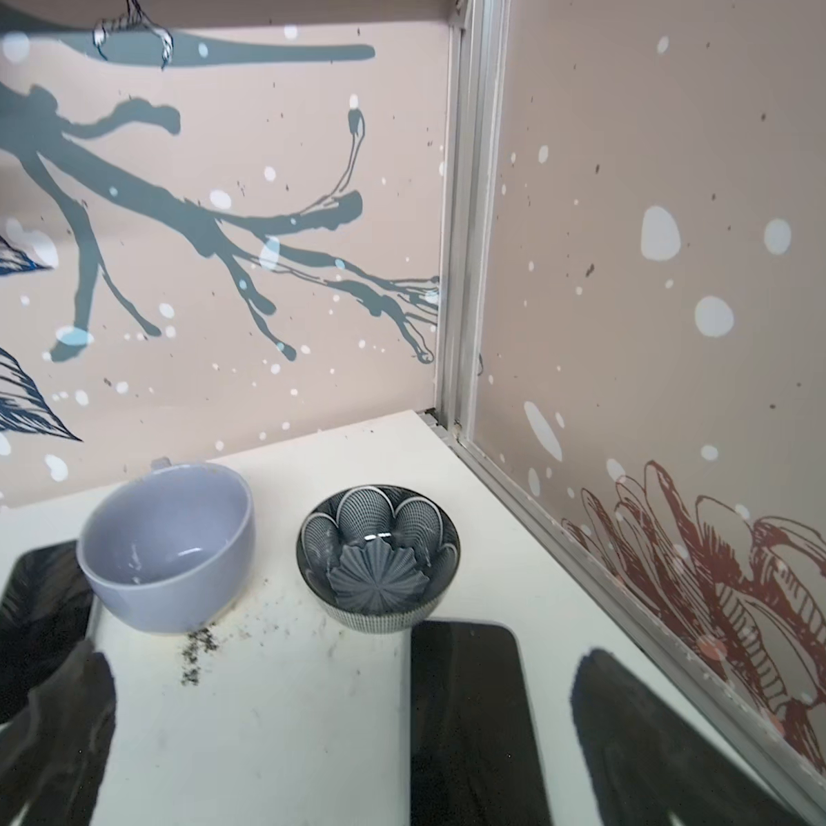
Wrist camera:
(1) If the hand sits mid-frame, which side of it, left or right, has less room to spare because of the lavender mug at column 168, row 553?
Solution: left
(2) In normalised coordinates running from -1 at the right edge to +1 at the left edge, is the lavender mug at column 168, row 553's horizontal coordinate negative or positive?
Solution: positive
